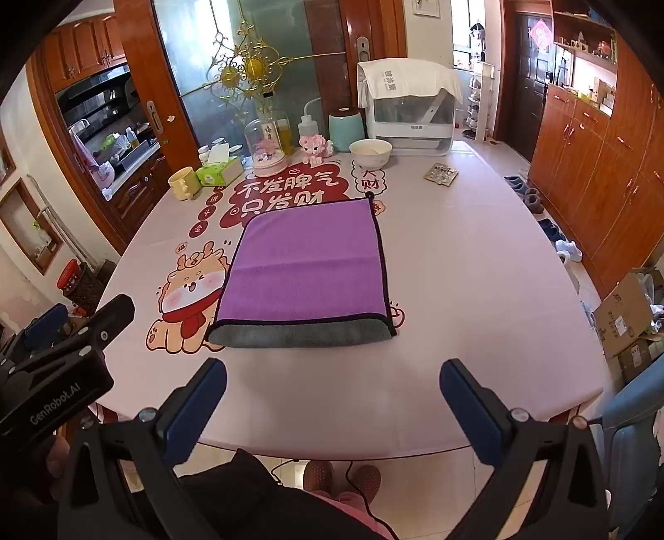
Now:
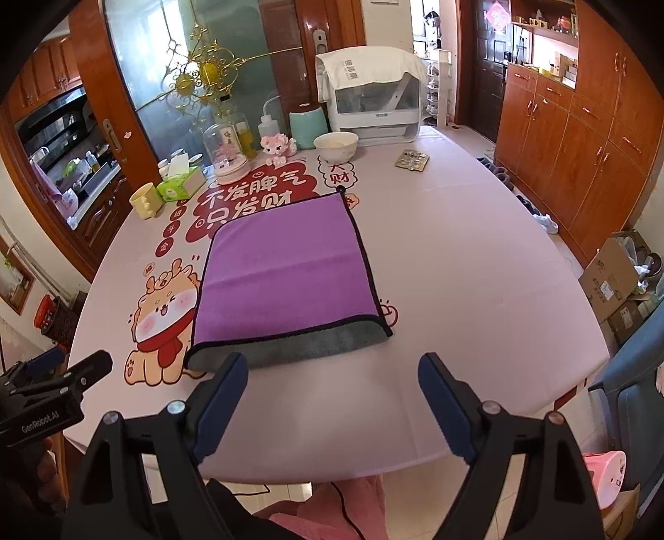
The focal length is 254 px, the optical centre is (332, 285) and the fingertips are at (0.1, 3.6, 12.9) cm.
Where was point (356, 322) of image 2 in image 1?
[365, 319]
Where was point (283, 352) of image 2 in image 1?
[295, 337]
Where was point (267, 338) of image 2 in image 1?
[283, 323]
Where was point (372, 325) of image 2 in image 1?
[379, 324]
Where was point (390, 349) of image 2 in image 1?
[393, 348]
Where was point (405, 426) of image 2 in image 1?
[392, 420]
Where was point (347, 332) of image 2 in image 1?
[355, 327]
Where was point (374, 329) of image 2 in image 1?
[380, 328]
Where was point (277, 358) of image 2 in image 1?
[290, 342]
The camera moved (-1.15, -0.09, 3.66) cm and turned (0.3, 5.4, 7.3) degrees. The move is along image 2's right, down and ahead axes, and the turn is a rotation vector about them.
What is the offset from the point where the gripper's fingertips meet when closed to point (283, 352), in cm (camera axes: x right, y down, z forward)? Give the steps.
Match in image 1: (295, 337)
Lens distortion: small
Corrected for the turn = (295, 337) rotated by (-0.3, -5.4, -7.3) degrees = (277, 345)
Parallax in y = 345 - 352 = -7 px, too small to triangulate
Depth by eye: about 32.2 cm
Right of the camera: about -6.5 cm
Down from the camera: about 8.8 cm
Offset = (right, down, depth) - fingertips = (-6.5, 8.8, 32.2) - (0.1, 3.6, 12.9) = (-6.6, 5.2, 19.3) cm
Between the fingers? no
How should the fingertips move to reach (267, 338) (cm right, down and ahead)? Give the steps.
Match in image 1: (283, 323)
Lens distortion: small
Corrected for the turn = (283, 323) rotated by (-0.3, -5.4, -7.3) degrees = (263, 333)
Parallax in y = 333 - 338 = -5 px, too small to triangulate
Depth by eye: about 33.7 cm
Right of the camera: about -9.1 cm
Down from the camera: about 7.3 cm
Offset = (right, down, depth) - fingertips = (-9.1, 7.3, 33.7) - (0.1, 3.6, 12.9) = (-9.2, 3.7, 20.8) cm
Between the fingers? no
